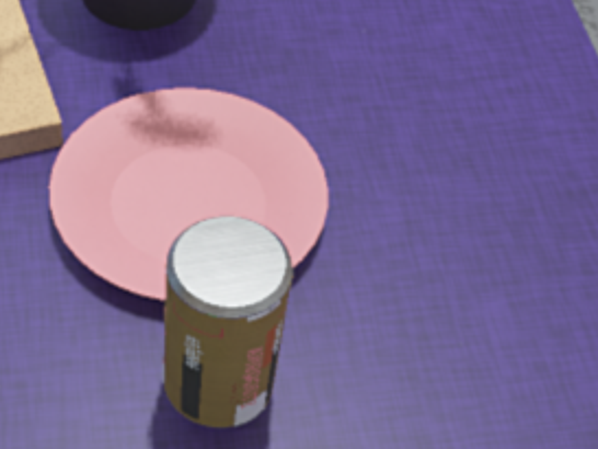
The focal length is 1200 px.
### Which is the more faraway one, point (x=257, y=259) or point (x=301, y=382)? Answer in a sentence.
Seen from the camera, of point (x=257, y=259) and point (x=301, y=382) the further one is point (x=301, y=382).

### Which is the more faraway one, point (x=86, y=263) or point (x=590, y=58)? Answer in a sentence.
Seen from the camera, of point (x=86, y=263) and point (x=590, y=58) the further one is point (x=590, y=58).

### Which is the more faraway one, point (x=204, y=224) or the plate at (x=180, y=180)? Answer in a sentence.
Seen from the camera, of point (x=204, y=224) and the plate at (x=180, y=180) the further one is the plate at (x=180, y=180).

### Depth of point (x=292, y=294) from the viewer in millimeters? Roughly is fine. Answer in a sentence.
The range from the camera to point (x=292, y=294) is 760 mm.

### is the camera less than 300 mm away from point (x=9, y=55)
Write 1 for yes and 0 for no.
0

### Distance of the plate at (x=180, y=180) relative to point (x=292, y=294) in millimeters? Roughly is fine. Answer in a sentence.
Point (x=292, y=294) and the plate at (x=180, y=180) are 115 mm apart.

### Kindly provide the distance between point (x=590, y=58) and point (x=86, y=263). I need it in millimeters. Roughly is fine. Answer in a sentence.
The vector from point (x=590, y=58) to point (x=86, y=263) has a length of 423 mm.

